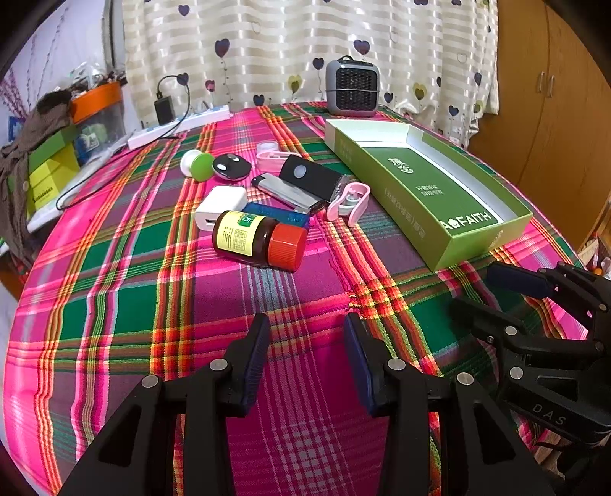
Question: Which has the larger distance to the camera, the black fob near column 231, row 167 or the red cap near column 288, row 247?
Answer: The black fob.

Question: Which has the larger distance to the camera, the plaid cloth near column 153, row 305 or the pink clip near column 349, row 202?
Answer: The pink clip.

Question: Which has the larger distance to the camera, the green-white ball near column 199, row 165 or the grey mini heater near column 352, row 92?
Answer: The grey mini heater.

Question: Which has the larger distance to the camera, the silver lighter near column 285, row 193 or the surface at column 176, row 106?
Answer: The surface at column 176, row 106.

